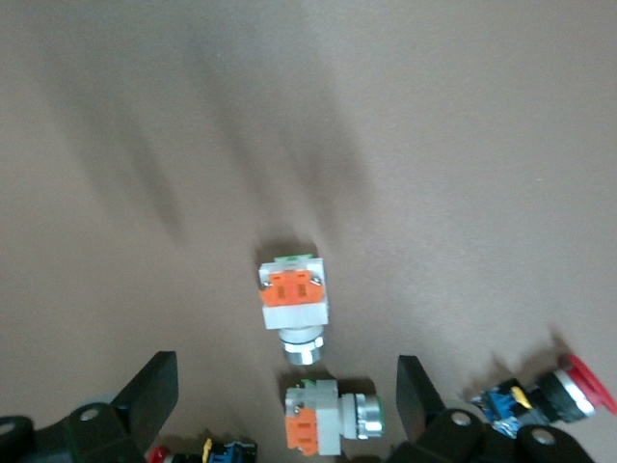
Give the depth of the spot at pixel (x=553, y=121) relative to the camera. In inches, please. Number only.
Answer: 8.1
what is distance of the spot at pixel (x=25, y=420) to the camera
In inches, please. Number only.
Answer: 4.0
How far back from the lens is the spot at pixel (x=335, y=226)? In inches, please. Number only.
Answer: 9.0
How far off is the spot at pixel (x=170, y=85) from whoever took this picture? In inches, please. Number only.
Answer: 8.2
